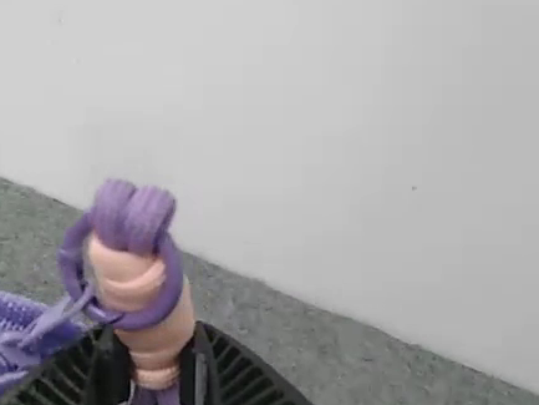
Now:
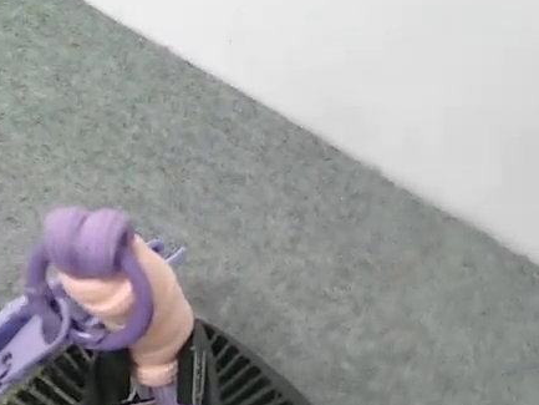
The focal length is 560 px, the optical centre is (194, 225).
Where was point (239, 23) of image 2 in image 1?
[103, 154]
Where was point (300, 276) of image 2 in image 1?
hidden
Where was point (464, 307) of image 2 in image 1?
[374, 402]
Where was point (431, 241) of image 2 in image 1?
[326, 341]
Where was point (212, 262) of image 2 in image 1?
hidden
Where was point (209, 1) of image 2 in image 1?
[71, 137]
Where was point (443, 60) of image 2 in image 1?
[296, 163]
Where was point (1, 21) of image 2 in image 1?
out of view
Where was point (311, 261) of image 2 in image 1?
hidden
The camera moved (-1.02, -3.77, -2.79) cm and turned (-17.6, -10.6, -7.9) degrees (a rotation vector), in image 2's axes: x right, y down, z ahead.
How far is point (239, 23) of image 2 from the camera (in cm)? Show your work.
Same point in image 1: (103, 154)
Lens distortion: small
With the camera's turn undone = (103, 154) rotated by (17.6, 10.6, 7.9) degrees = (228, -38)
Parallax in y = -38 − 23 = -61 px
Pixels from centre = -38 − 225 = -263 px
Depth = (focal length × move down − pixels from centre × move ahead) ÷ parallax = (560 × (-3.77) − (-263) × (-2.79)) ÷ (-61) = (-2111.2 − 733.77) ÷ (-61) = -2844.97 ÷ (-61) = 46.6 cm
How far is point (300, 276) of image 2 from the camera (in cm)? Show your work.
Same point in image 1: hidden, so can't triangulate
Depth ≈ 41.5 cm
